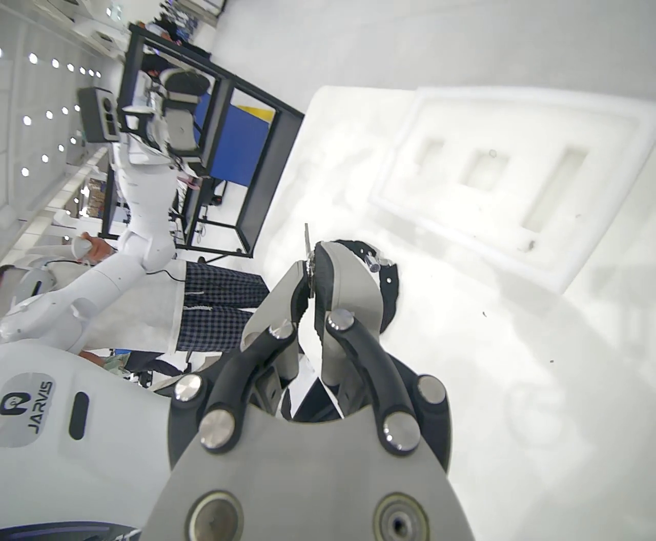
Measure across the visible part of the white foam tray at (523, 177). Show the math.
Actual span ≈ 20.2 cm
Edge pixels: (474, 250), (548, 89)
Apparent span = √((548 − 474)² + (250 − 89)²) = 177 px
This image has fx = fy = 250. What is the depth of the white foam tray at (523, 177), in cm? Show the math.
Distance from the camera = focal length × actual span / apparent span = 250 × 20.2 / 177 = 28.5 cm
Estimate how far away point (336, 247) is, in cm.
12.0
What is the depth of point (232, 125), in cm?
186.2
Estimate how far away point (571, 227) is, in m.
0.23
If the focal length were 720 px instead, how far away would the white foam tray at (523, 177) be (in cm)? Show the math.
Distance from the camera = focal length × actual span / apparent span = 720 × 20.2 / 177 = 82.2 cm
